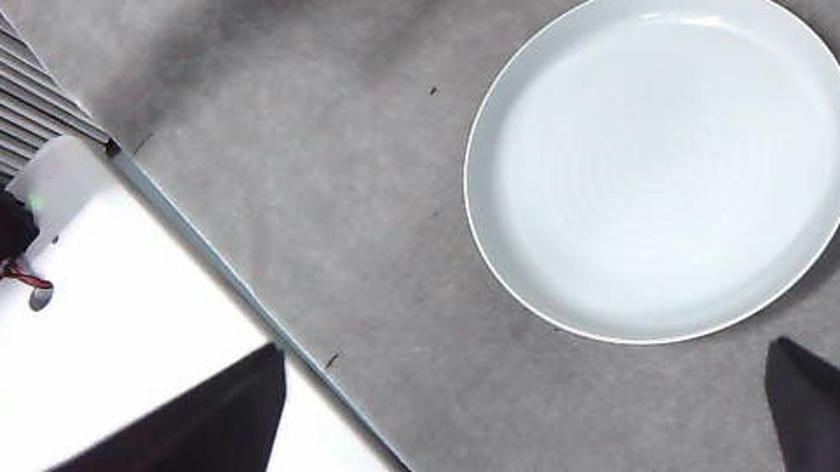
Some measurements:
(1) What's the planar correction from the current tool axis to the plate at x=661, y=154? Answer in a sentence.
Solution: Move 65 millimetres to the right and 55 millimetres down.
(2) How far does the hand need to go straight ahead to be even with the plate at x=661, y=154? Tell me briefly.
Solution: Estimated 255 millimetres.
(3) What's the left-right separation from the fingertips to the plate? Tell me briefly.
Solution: Looks like 65 millimetres to the right.
